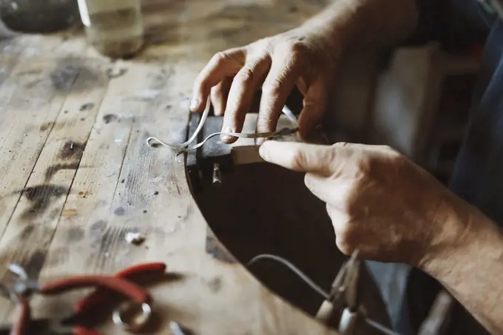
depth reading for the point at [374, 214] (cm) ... 52.1
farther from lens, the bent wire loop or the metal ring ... bent wire loop
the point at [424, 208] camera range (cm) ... 51.7
